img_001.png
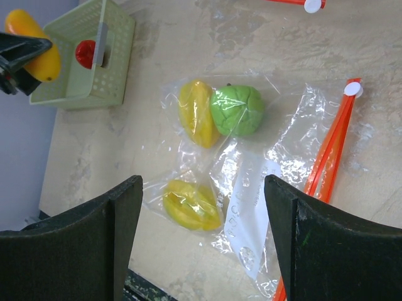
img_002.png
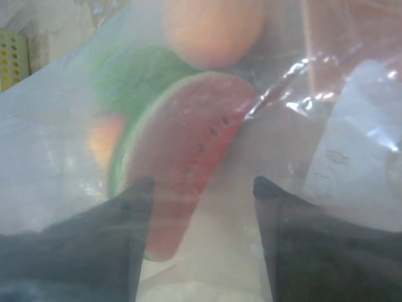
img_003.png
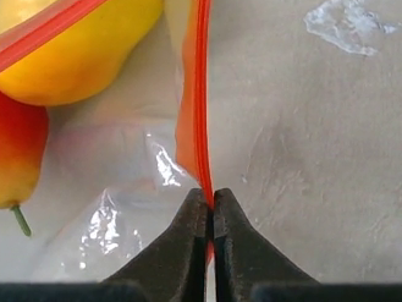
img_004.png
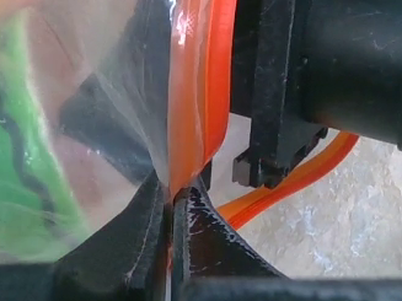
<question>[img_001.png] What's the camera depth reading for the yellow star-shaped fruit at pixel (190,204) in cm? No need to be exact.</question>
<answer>33cm.</answer>
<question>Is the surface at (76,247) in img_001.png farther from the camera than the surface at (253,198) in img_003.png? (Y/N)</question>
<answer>N.</answer>
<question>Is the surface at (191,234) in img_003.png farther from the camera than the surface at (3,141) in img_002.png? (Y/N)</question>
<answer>N.</answer>
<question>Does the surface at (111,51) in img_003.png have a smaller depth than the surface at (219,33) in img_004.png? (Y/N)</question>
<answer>N.</answer>
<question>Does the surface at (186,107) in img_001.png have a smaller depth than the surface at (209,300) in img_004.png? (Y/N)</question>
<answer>N.</answer>
